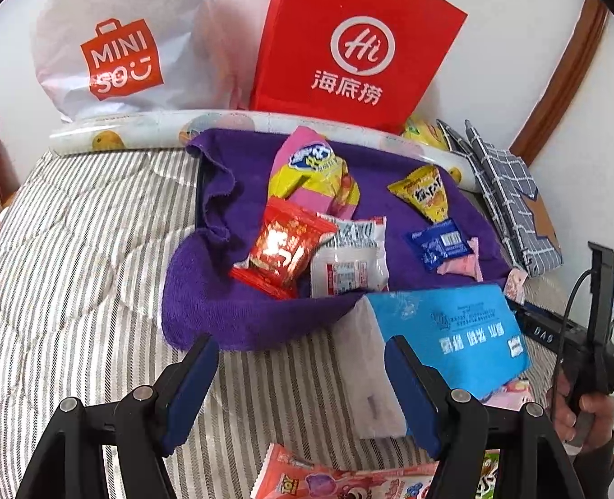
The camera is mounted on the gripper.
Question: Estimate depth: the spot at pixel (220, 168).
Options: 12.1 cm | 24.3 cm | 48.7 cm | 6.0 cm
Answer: 24.3 cm

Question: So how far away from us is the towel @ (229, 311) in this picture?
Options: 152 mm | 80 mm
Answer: 152 mm

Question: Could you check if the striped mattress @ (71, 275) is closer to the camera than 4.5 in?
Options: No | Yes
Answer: No

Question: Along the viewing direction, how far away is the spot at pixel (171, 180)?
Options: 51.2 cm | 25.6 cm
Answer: 25.6 cm

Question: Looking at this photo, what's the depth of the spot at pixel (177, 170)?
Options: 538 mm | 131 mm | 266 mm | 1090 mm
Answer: 266 mm

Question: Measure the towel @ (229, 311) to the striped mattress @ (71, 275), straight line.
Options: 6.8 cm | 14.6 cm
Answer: 14.6 cm

